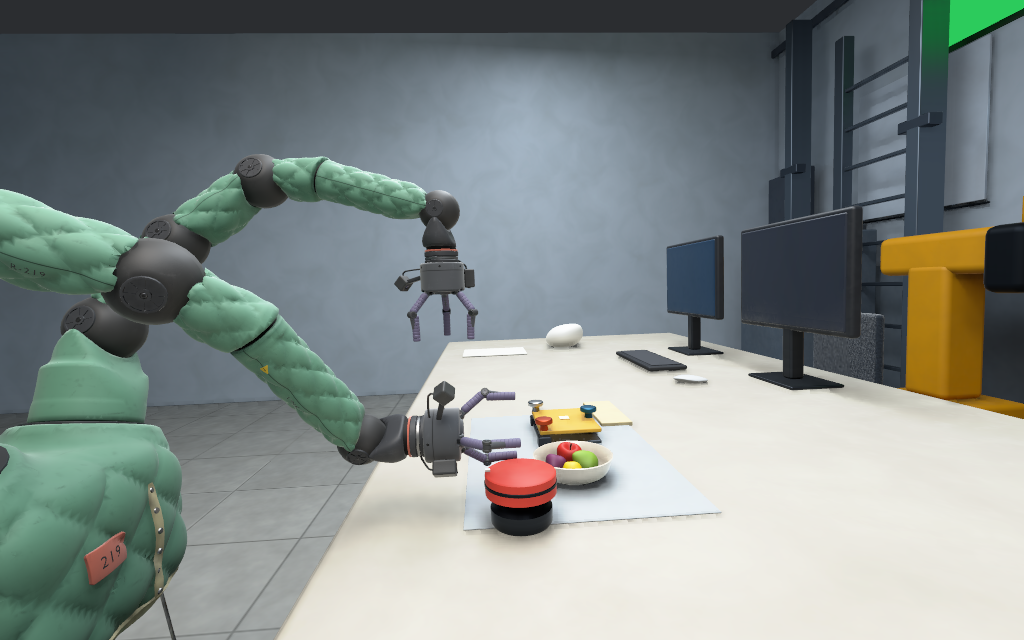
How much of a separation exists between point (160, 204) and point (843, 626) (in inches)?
239.05

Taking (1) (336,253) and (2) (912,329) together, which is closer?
(2) (912,329)

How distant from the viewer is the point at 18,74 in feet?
15.29

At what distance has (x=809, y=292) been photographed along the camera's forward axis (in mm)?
1473

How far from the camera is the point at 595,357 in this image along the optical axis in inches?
90.36

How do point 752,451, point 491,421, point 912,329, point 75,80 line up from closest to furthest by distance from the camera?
point 752,451, point 491,421, point 912,329, point 75,80

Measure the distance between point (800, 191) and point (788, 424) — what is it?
13.613 ft

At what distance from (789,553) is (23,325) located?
684.5 centimetres

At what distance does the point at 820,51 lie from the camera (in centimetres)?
453.3

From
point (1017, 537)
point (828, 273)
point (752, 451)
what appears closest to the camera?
point (1017, 537)

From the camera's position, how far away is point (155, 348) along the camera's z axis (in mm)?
4931

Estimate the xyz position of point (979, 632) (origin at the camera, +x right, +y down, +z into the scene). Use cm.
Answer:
(47.1, 31.5, 47.3)

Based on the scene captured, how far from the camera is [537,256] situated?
16.817 ft

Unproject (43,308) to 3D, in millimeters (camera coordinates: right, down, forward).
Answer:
(-4820, -118, 4831)

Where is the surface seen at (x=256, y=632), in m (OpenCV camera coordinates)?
(-0.869, 1.063, 1.597)

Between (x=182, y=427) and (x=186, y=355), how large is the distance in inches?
44.31

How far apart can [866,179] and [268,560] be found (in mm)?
5070

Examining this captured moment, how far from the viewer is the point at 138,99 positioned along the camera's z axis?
4750 mm

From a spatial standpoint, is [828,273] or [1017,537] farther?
[828,273]

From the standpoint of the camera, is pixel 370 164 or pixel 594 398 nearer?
pixel 594 398

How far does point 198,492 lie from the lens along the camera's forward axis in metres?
2.76

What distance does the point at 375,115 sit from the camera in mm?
4911

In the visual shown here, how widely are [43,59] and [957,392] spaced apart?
8035mm
